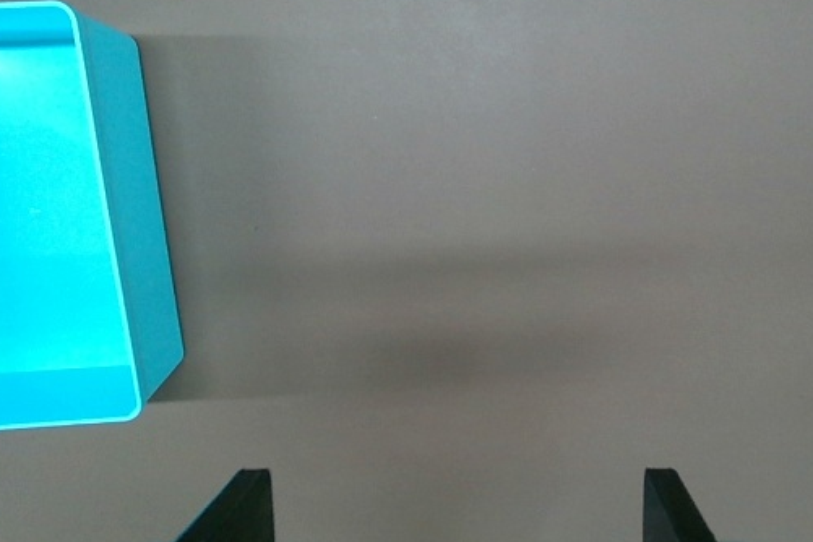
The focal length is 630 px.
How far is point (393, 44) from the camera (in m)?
0.55
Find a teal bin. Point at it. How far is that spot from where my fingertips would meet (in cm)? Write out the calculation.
Where the fingertips would meet: at (460, 480), depth ~ 16.4 cm
Teal bin: at (78, 333), depth ~ 59.1 cm
Ahead = object depth - fingertip depth = 59.1 - 16.4 = 42.7 cm
Right of the fingertips ~ -38.9 cm
Down from the fingertips ~ 2.4 cm
Distance = sqrt(ahead**2 + right**2 + down**2) = sqrt(42.7**2 + (-38.9)**2 + 2.4**2) = 57.8 cm
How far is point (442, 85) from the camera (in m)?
0.56
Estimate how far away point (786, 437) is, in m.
0.66
